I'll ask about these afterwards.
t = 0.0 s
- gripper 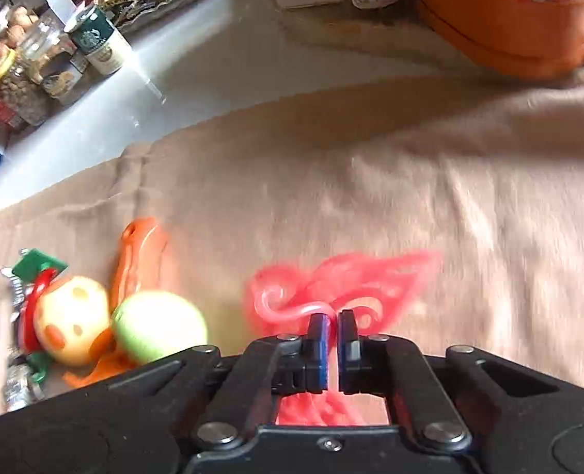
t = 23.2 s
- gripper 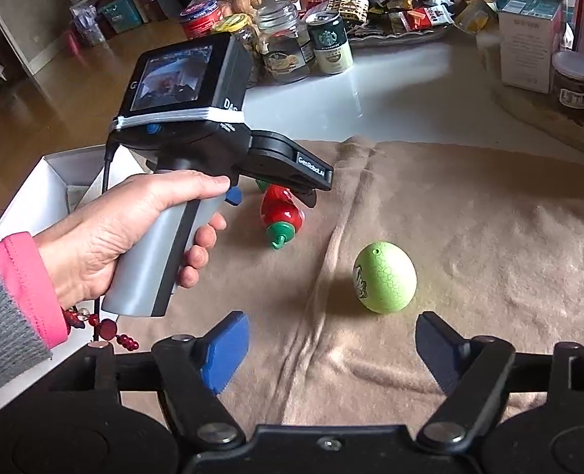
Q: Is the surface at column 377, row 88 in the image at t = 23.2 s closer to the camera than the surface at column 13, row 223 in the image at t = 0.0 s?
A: No
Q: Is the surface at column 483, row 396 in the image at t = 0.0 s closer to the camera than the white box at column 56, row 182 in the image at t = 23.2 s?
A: Yes
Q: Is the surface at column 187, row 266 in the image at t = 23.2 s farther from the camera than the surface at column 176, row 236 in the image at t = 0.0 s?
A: No
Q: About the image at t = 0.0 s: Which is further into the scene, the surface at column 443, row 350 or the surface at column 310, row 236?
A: The surface at column 310, row 236
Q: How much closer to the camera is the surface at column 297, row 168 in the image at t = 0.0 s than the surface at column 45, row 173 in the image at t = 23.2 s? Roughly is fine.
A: 20 centimeters
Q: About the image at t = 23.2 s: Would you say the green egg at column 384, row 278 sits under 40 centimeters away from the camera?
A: Yes
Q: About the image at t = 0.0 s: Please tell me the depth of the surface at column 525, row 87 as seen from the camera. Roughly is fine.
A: 21 centimeters
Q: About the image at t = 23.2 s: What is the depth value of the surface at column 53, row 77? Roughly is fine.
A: 290 centimeters
